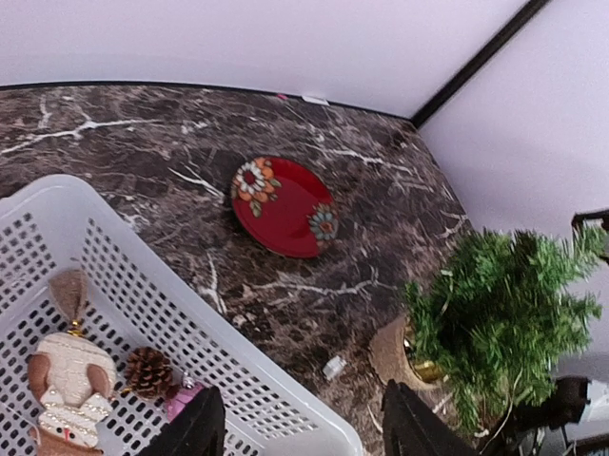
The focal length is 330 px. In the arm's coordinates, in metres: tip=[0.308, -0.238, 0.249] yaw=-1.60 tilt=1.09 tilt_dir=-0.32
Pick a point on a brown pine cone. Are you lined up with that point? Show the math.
Brown pine cone: at (148, 374)
Where the gripper would land if it went straight down: (183, 409)
Offset right in the picture ≈ -0.039 m
Offset up in the picture ≈ 0.024 m
Picture right, in the arm's axes = (cos(yaw), sin(yaw)) = (cos(-1.60), sin(-1.60)) = (-0.029, -1.000)
Picture up, in the arm's axes = (-sin(yaw), cos(yaw)) = (1.000, -0.029)
Move = offset right × picture right + offset up × picture up = -0.039 × (-0.029, -1.000) + 0.024 × (1.000, -0.029) = (0.025, 0.038) m
Target = tip + move = (0.308, -0.238) + (0.025, 0.038) = (0.333, -0.200) m
Length of the move = √(0.025² + 0.038²) = 0.045 m
Lined up (within 0.02 m)? 0.045 ≥ 0.02, so no
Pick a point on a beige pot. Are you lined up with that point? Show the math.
Beige pot: at (390, 361)
Where the gripper would land if it went straight down: (183, 409)
Offset right in the picture ≈ 0.219 m
Offset up in the picture ≈ 0.059 m
Picture right, in the arm's axes = (cos(yaw), sin(yaw)) = (cos(-1.60), sin(-1.60)) = (-0.029, -1.000)
Picture up, in the arm's axes = (-sin(yaw), cos(yaw)) = (1.000, -0.029)
Move = offset right × picture right + offset up × picture up = 0.219 × (-0.029, -1.000) + 0.059 × (1.000, -0.029) = (0.053, -0.221) m
Target = tip + move = (0.308, -0.238) + (0.053, -0.221) = (0.361, -0.459) m
Length of the move = √(0.053² + (-0.221)²) = 0.227 m
Lined up (within 0.02 m)? 0.227 ≥ 0.02, so no
